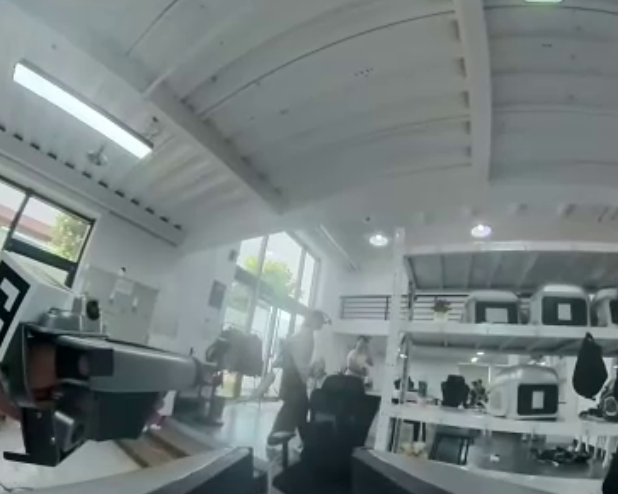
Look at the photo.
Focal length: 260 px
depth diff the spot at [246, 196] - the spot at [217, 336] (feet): -3
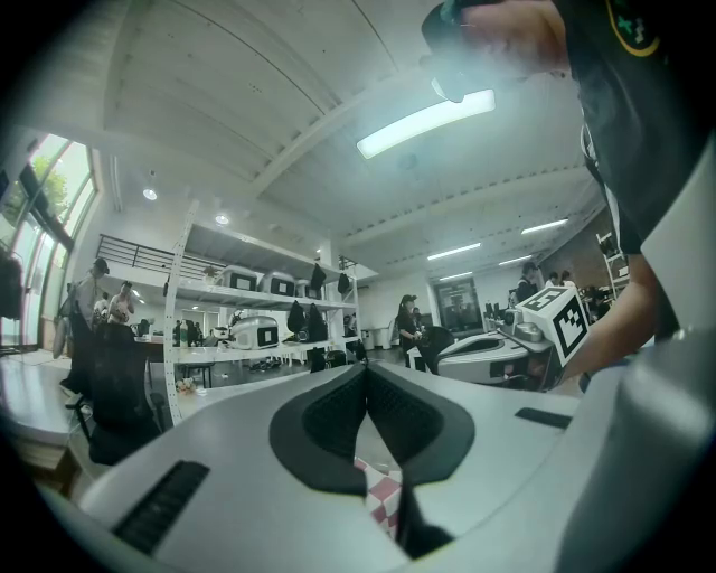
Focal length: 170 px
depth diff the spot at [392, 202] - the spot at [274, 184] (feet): 2
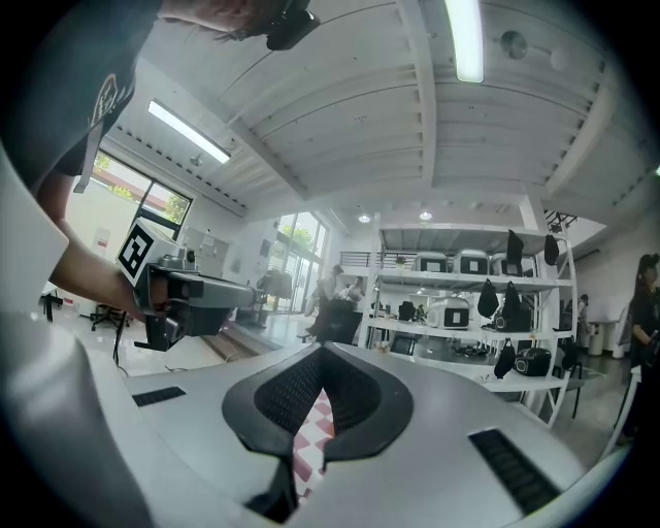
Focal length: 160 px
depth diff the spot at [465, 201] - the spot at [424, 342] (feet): -6
